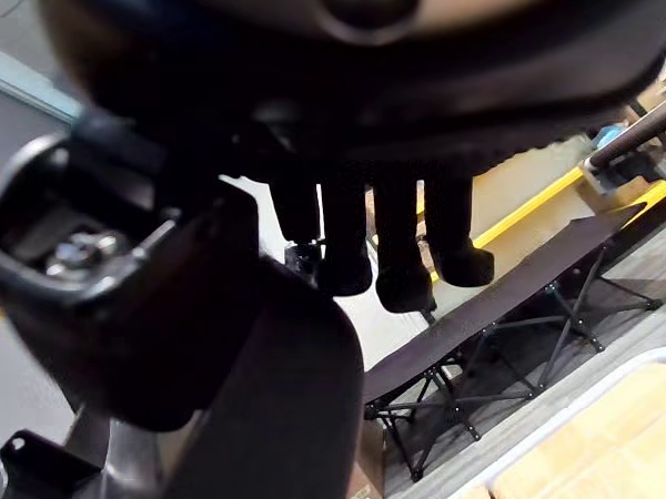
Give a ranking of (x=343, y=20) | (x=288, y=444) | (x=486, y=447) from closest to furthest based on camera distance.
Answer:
1. (x=343, y=20)
2. (x=288, y=444)
3. (x=486, y=447)

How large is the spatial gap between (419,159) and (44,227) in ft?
0.217

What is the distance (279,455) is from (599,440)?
1.234 ft

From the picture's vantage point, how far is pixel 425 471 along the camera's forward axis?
142.6 centimetres

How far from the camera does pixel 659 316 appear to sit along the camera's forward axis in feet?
4.293

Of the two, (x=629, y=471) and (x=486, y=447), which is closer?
(x=629, y=471)

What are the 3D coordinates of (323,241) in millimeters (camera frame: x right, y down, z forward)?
(-3, -2, 123)

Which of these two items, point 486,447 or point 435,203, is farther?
point 486,447

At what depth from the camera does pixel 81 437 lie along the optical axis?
172mm

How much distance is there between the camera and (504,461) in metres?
0.363

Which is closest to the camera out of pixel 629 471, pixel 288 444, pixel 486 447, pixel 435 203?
pixel 288 444

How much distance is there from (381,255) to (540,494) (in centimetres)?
33.9

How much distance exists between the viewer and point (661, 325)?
4.136 feet

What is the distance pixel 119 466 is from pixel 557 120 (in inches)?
5.81

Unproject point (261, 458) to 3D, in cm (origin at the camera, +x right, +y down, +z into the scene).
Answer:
(-1.5, 4.3, 6.8)

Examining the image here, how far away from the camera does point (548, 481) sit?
29.9cm

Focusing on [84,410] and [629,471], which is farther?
[629,471]

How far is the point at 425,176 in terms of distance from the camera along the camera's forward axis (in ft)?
0.254

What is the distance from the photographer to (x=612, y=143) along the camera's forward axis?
4.217 ft

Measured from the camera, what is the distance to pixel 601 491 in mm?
254

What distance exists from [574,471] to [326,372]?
0.350m

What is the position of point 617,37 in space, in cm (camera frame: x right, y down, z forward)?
(3.9, -2.9, 4.4)

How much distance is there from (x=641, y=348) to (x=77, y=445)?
1710 millimetres
